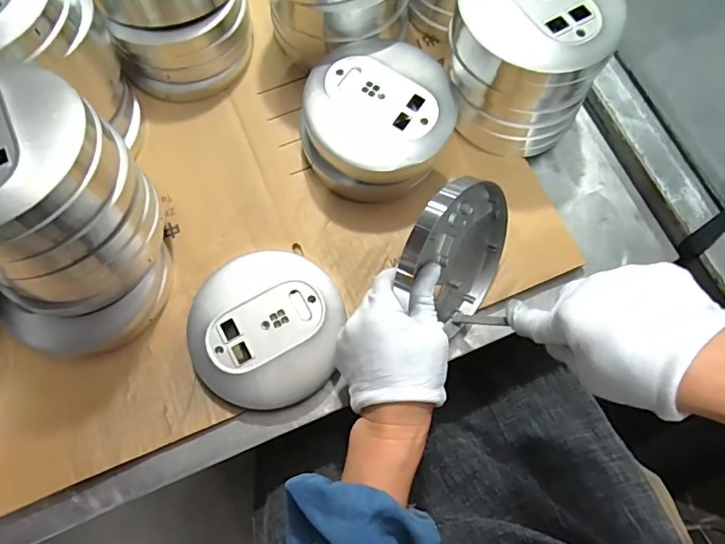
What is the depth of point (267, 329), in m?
0.398
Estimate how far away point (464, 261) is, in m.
0.376
